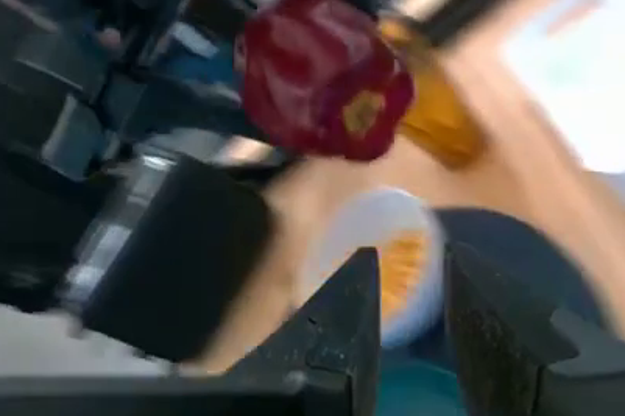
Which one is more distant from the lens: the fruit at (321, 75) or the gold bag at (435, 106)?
the gold bag
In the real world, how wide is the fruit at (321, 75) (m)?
approx. 0.073 metres
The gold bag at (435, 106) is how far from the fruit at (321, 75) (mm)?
approx. 298 millimetres
